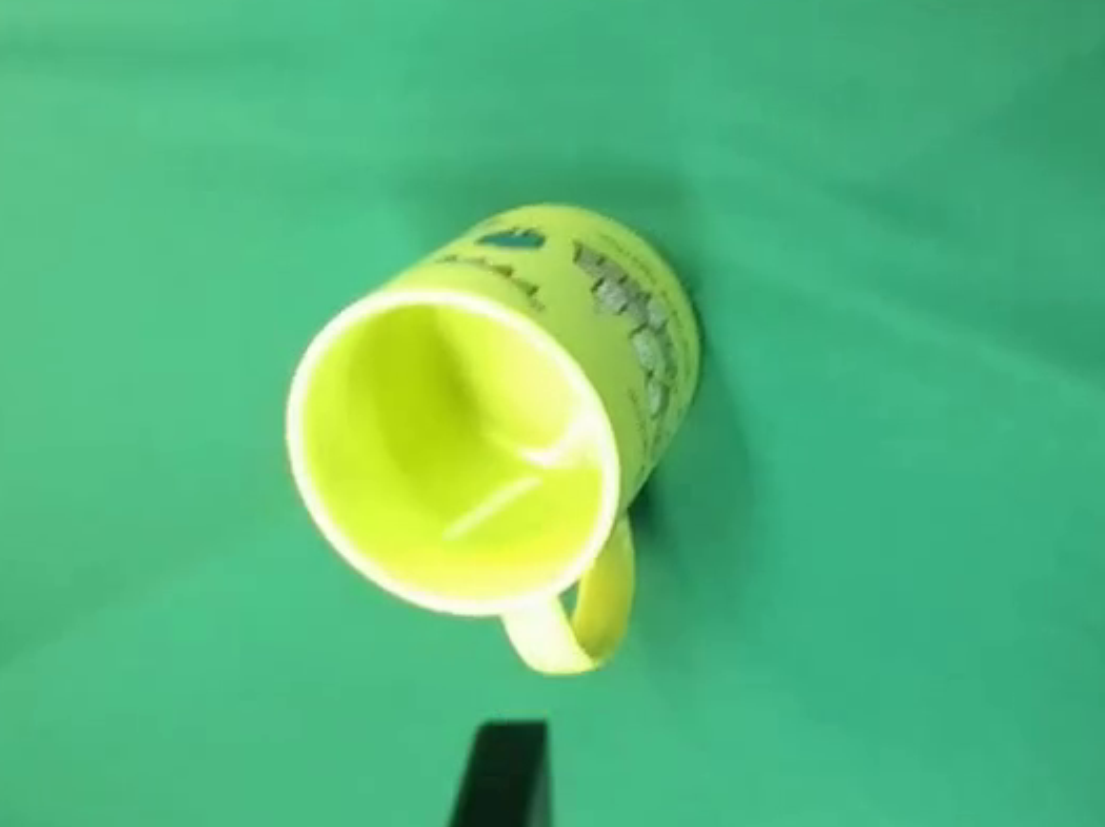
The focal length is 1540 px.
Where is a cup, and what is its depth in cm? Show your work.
Location: (495, 384)
Endpoints: (429, 608), (546, 206)
Apparent span = sqrt((546 - 429)^2 + (608 - 206)^2) = 419 px
Real span: about 11.5 cm
Distance = focal length * real span / apparent span = 1540 * 11.5 / 419 = 42.3 cm
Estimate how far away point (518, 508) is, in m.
0.445
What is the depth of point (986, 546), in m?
0.457
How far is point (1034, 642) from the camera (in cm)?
46.7
